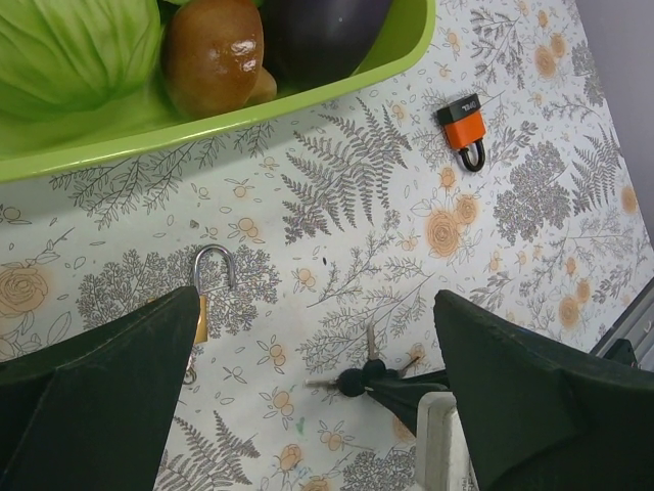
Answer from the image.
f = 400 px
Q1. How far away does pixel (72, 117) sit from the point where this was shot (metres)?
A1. Estimated at 0.237 m.

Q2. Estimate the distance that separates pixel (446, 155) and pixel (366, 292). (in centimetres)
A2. 16.3 cm

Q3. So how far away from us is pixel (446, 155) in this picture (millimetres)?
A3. 393 mm from the camera.

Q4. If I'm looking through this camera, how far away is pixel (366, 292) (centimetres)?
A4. Roughly 33.8 cm.

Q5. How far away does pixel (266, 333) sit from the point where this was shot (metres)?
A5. Depth: 0.295 m.

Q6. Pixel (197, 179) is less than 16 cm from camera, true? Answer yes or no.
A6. no

